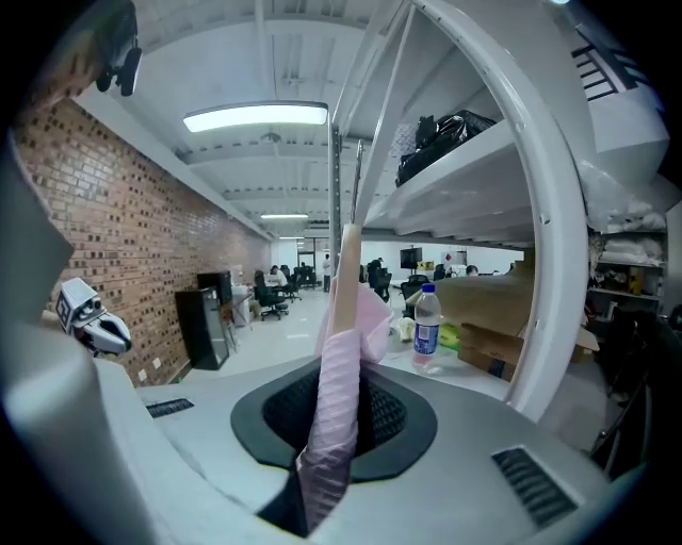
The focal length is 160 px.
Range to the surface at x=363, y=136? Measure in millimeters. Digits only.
626
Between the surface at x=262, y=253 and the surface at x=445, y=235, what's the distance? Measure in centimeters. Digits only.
599
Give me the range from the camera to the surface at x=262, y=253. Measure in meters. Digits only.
5.63
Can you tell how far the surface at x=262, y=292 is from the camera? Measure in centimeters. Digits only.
401
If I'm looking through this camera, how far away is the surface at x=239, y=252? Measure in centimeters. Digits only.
420
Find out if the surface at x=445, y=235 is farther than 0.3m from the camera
Yes.
